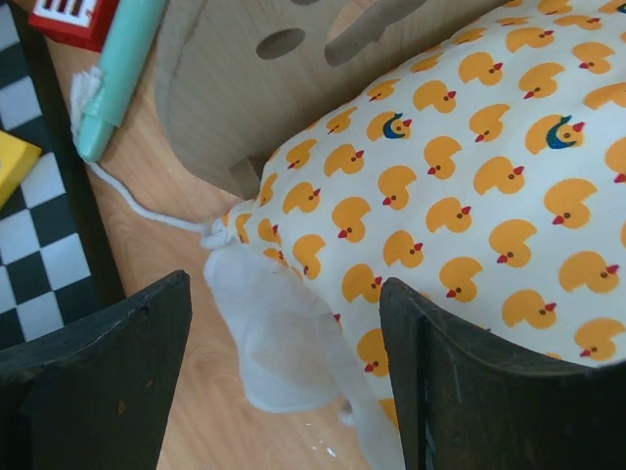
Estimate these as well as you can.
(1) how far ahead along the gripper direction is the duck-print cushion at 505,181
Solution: About 2.1 cm.
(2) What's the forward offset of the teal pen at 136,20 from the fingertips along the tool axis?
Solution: About 27.0 cm.
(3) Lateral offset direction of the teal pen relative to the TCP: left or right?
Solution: Left.
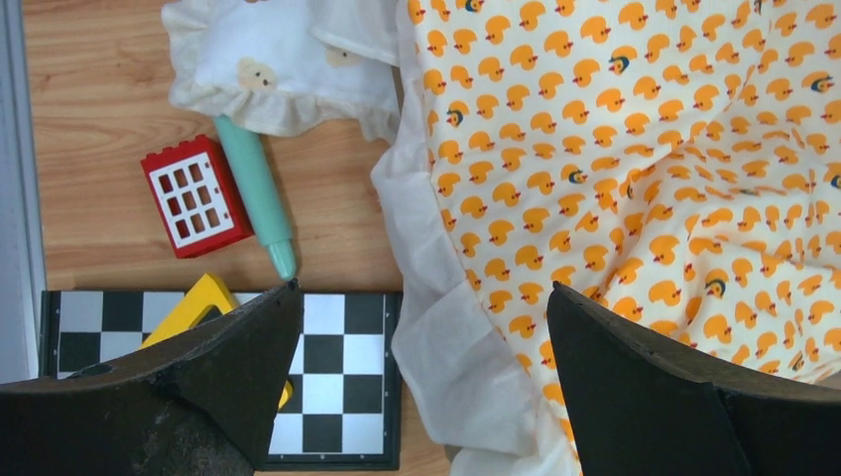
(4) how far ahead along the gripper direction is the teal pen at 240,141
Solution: About 23.1 cm.
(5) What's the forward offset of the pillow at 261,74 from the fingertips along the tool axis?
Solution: About 25.8 cm.
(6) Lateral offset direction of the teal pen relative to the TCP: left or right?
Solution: Left.
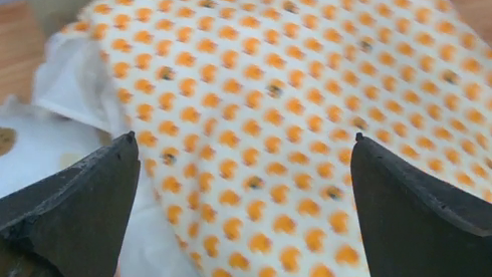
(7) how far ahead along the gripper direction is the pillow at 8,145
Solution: About 15.2 cm.
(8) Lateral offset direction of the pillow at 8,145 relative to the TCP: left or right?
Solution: Left.
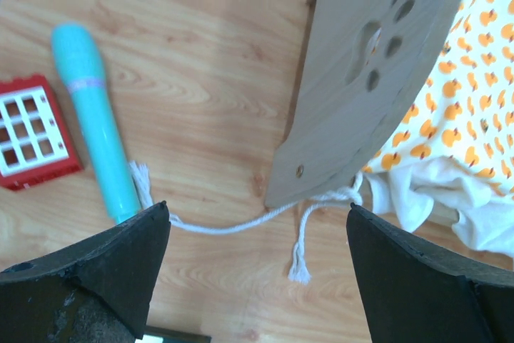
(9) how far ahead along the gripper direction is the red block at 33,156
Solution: About 10.8 cm.
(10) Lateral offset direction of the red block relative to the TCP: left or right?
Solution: Left.
